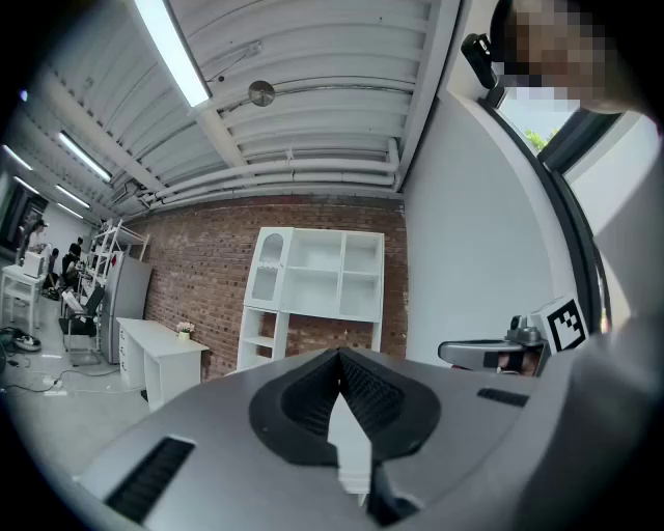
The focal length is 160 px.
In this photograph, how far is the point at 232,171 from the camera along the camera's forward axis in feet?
4.30

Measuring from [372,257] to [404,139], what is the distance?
112.8 cm

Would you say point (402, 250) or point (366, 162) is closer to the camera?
point (366, 162)

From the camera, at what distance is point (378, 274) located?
106.4cm

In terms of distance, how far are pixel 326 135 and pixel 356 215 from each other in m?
0.90

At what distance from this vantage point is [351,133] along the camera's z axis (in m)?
1.26

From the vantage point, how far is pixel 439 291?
33.84 inches

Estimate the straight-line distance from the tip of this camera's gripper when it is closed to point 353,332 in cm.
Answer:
126.1

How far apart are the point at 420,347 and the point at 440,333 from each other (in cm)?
26.6

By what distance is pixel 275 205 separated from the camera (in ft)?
5.47

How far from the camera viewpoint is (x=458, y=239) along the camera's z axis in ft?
2.33

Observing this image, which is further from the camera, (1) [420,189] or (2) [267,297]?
(1) [420,189]

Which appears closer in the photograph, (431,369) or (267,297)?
(431,369)

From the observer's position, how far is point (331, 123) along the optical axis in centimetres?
117.9

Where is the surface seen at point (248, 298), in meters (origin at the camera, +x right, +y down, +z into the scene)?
(-0.629, 0.240, 1.061)

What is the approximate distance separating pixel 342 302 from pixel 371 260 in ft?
1.43

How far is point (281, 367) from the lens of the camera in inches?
3.01

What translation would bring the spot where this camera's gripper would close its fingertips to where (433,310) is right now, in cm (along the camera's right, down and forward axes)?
(63.5, 23.9, 78.7)

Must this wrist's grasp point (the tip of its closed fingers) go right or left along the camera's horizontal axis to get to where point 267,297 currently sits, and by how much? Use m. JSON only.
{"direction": "left", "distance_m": 0.495}

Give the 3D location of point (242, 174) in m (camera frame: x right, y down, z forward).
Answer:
(-1.046, -1.042, 1.495)

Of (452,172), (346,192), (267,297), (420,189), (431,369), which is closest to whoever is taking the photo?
(431,369)

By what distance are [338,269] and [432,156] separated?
1128mm

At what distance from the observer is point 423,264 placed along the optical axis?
1.09 meters

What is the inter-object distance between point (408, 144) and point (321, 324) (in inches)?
67.91

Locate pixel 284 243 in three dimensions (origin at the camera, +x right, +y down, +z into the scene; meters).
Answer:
(-0.374, -0.172, 1.158)

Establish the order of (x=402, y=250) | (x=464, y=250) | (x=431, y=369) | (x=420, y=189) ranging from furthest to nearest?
(x=402, y=250), (x=420, y=189), (x=464, y=250), (x=431, y=369)

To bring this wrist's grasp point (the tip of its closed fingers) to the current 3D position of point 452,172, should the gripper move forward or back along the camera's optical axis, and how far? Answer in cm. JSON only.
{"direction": "forward", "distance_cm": 60.7}
